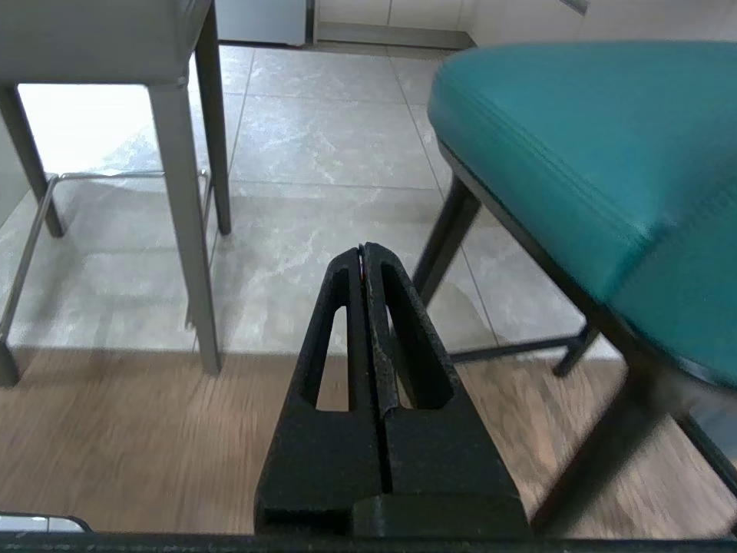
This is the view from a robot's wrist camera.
**Estimate the distance that separates the teal stool located at (629, 146) and point (486, 164). Report lengths in cm. Tell me briefly.**
Best guess: 10.4cm.

**Quick sanity check: the teal stool located at (629, 146) more than 82cm out from the camera? Write 1 for yes and 0 for no.**
0

**depth from camera for point (525, 193)
Report lengths in cm. Tell me briefly.**
Maybe 36.8cm.

**Estimate the distance that separates point (626, 116) and point (75, 462). Report lengths in cm. Tell me briefly.**
That's roughly 85.4cm.

**How far does the camera sit from point (75, 462)? Report lengths in cm. Tell me briefly.**
It's roughly 74.0cm from the lens.

